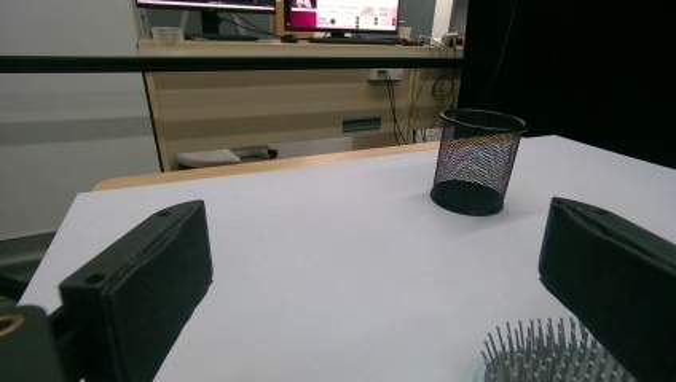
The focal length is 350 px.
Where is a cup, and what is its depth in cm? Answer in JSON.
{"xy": [482, 132], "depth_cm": 33.4}
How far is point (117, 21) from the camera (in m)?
1.142
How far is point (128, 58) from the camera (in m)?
0.949
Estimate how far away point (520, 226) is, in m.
0.357
